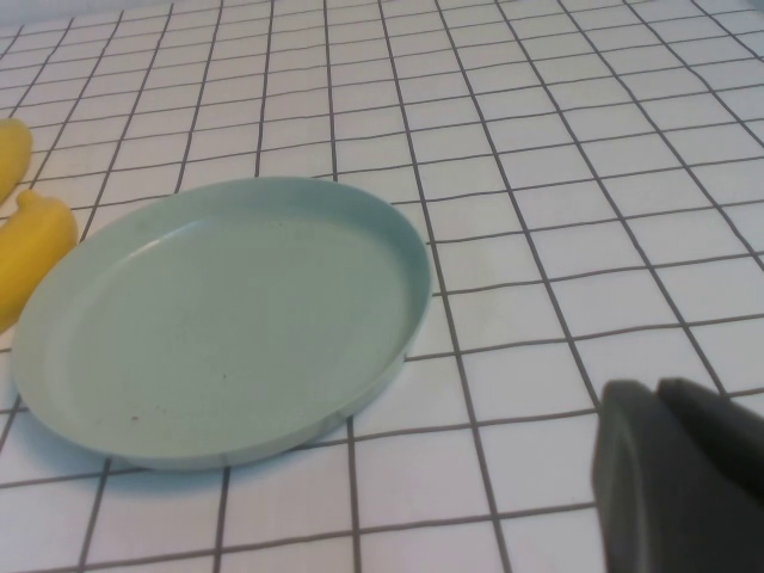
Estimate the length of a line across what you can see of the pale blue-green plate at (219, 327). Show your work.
Actual span ≈ 18.6 cm
Edges: (22, 396), (425, 254)
Apparent span = sqrt((425 - 22)^2 + (396 - 254)^2) = 427 px
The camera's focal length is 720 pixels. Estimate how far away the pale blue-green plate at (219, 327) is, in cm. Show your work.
Depth = focal length * actual span / apparent span = 720 * 18.6 / 427 = 31.4 cm
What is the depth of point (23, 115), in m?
0.562
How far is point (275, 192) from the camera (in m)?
0.407
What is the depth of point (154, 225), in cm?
39.6
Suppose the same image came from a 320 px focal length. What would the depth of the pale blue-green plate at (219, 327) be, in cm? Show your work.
Depth = focal length * actual span / apparent span = 320 * 18.6 / 427 = 13.9 cm
